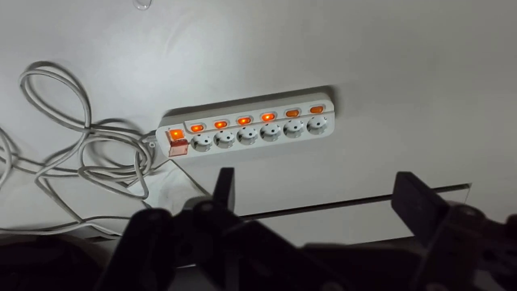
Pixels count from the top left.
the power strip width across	8.9cm
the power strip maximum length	31.4cm
